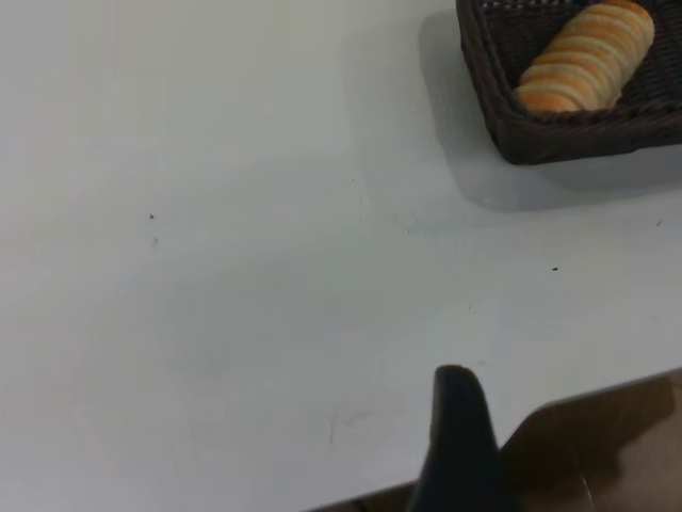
The distance from the camera to the brown floor at (609, 447) is 40.6 inches.
The camera is separated from point (254, 141) by 20.3 inches.
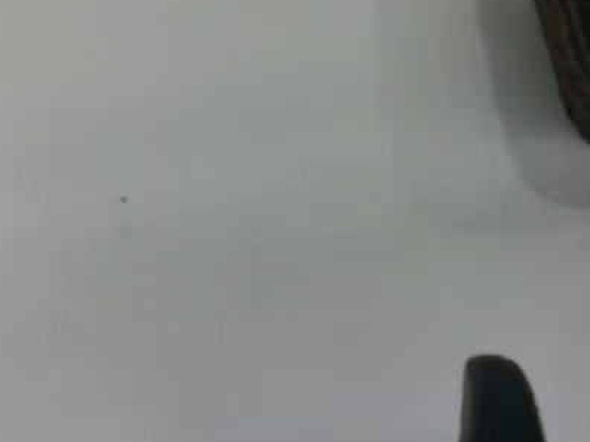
The distance from the camera to point (45, 248) is 20.8 inches.
The camera is separated from point (547, 169) by 20.7 inches.
